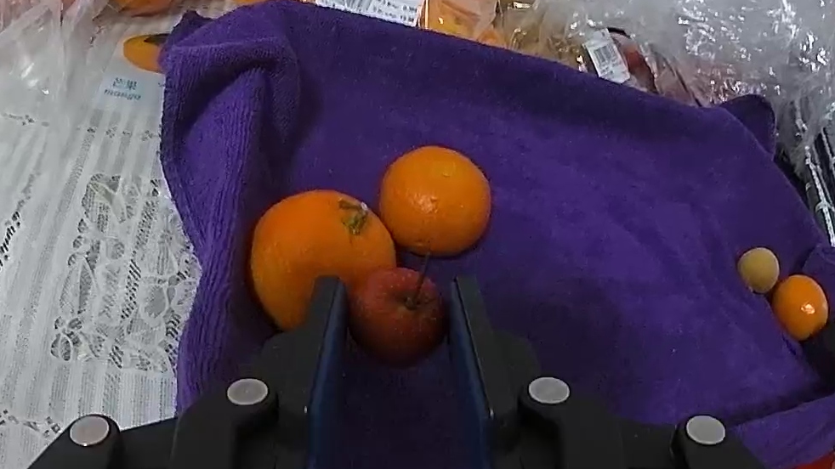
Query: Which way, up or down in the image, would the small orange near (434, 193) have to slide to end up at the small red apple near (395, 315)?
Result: down
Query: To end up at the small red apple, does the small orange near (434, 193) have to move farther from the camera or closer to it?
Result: closer
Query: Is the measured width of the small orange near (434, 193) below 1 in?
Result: no
